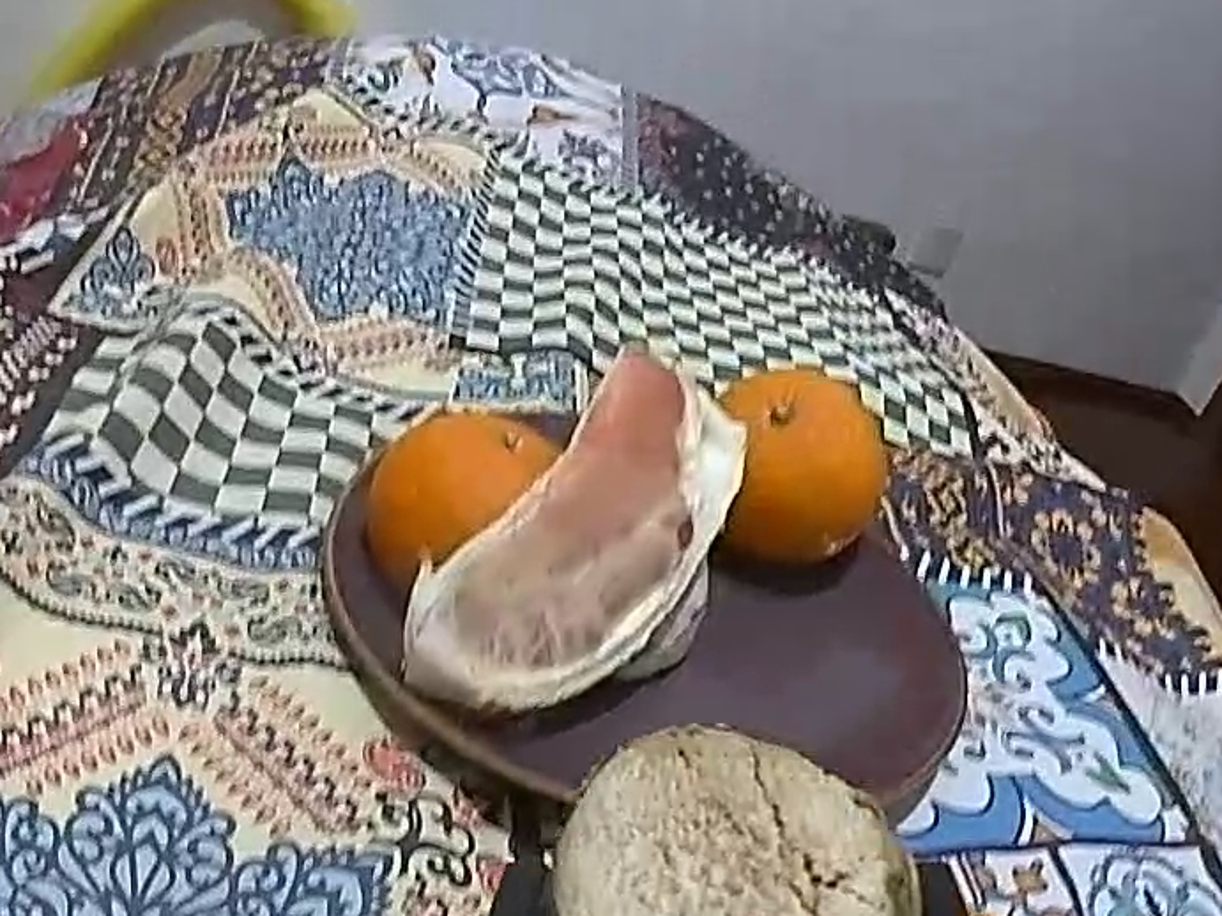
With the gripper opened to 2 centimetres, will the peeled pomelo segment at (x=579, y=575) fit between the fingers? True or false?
False.
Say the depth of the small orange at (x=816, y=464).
34.5 centimetres from the camera.
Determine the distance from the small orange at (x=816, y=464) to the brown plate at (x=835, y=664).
Around 6.4 centimetres, point to point.
